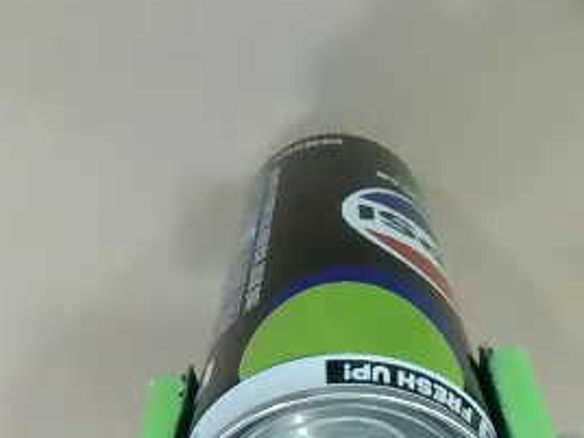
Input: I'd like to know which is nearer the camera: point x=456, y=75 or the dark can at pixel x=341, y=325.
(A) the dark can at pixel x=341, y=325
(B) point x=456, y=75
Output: A
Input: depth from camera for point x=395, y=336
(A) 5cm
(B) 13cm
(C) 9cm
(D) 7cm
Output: B
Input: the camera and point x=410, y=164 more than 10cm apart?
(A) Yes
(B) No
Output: A
